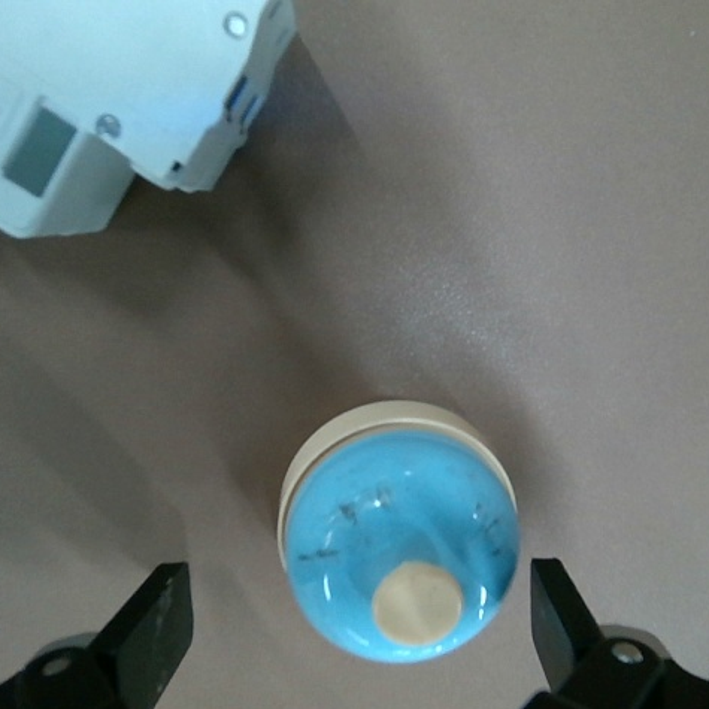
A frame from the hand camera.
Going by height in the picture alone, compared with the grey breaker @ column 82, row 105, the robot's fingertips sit lower.
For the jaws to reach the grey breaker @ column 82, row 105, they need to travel 0.04 m left, 0.11 m up and 0.05 m back.
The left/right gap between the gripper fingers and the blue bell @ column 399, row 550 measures 0.01 m right.
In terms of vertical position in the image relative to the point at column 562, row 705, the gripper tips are further up.
